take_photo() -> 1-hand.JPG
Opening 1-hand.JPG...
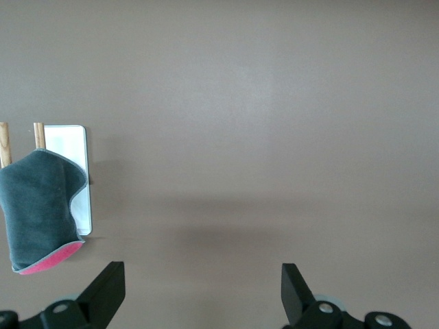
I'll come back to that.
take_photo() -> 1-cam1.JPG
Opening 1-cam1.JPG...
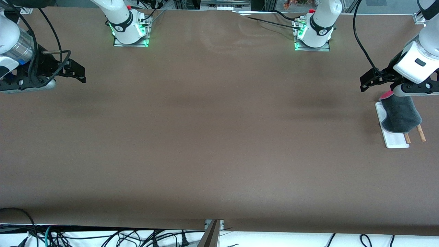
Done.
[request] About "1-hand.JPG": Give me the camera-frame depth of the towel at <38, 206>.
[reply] 47.2 cm from the camera.
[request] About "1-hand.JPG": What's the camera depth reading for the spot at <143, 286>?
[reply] The camera is 60.5 cm from the spot at <143, 286>.
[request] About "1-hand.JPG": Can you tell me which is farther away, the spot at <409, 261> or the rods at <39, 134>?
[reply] The spot at <409, 261>, I'd say.
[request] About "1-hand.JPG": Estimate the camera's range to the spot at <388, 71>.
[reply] Maybe 52.1 cm.
